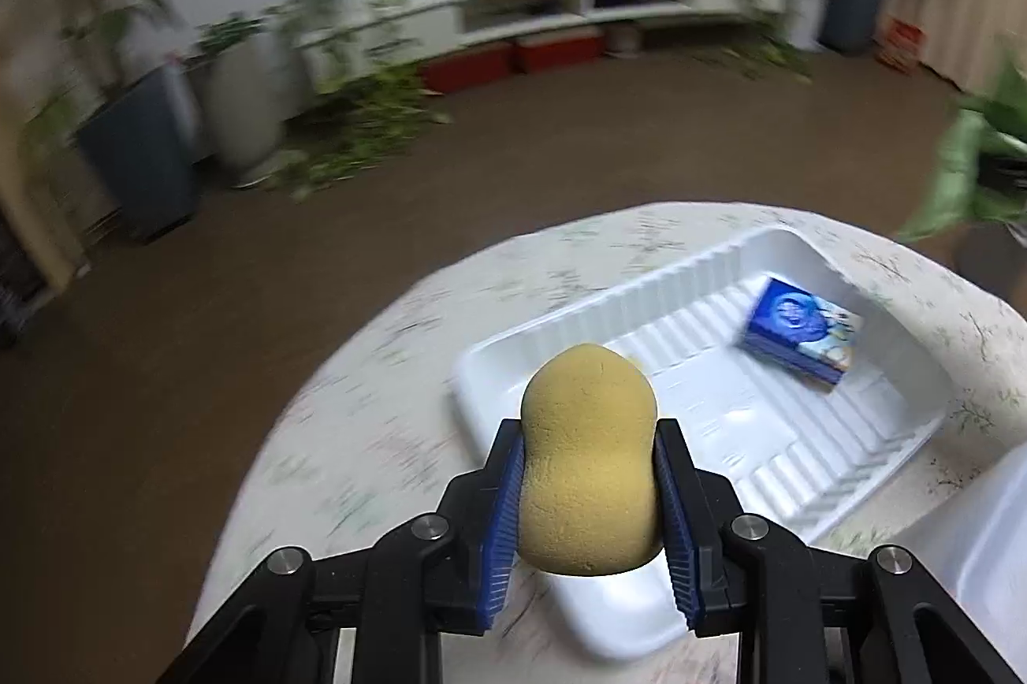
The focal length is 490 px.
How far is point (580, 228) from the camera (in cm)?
39.5
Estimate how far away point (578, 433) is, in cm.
10.2
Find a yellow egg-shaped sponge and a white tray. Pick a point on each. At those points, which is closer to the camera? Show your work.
Yellow egg-shaped sponge: at (588, 410), depth ≈ 10.4 cm
White tray: at (802, 453), depth ≈ 25.9 cm
Comparison: 10.4 < 25.9
Answer: yellow egg-shaped sponge
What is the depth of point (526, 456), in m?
0.105
